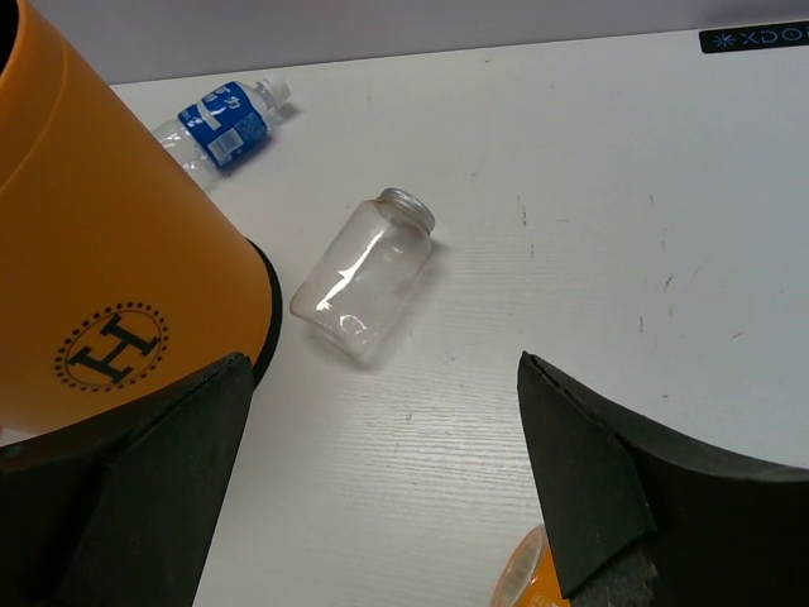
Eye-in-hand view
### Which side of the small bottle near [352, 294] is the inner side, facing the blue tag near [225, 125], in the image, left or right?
left

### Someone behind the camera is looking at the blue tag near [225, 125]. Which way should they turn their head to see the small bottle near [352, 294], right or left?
right

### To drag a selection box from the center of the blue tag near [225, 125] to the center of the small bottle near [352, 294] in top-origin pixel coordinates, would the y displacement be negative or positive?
positive

